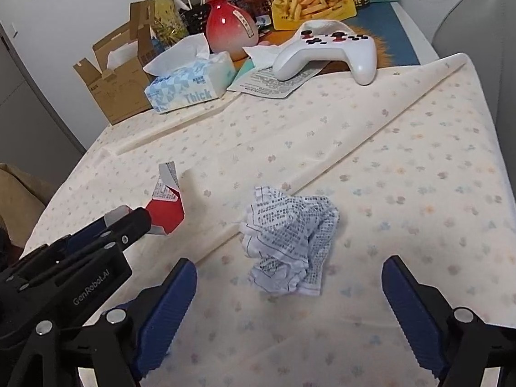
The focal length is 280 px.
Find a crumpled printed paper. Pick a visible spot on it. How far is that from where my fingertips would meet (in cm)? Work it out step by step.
Where the fingertips would meet: at (289, 261), depth ~ 12.9 cm
Crumpled printed paper: at (289, 242), depth ~ 16.7 cm
Ahead = object depth - fingertip depth = 16.7 - 12.9 = 3.8 cm
Right of the fingertips ~ 0.0 cm
Down from the fingertips ~ -0.1 cm
Total distance = sqrt(ahead**2 + right**2 + down**2) = sqrt(3.8**2 + 0.0**2 + (-0.1)**2) = 3.8 cm
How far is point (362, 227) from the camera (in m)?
0.212
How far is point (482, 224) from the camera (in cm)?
17.8
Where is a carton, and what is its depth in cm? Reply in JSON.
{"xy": [167, 210], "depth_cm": 22.3}
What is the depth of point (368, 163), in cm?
25.2
